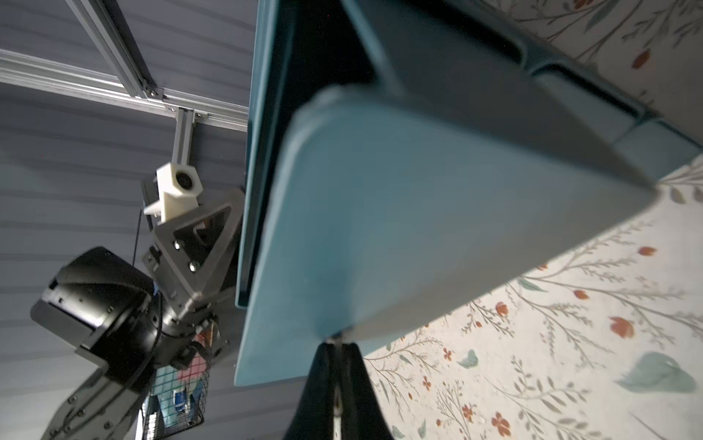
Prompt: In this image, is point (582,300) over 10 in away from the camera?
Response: No

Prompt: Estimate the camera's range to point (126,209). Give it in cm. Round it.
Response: 55 cm

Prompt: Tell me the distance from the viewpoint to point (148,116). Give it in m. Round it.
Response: 0.59 m

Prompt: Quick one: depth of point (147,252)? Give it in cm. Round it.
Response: 20 cm

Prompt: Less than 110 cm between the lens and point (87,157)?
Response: Yes

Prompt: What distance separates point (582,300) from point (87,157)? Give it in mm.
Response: 825 mm

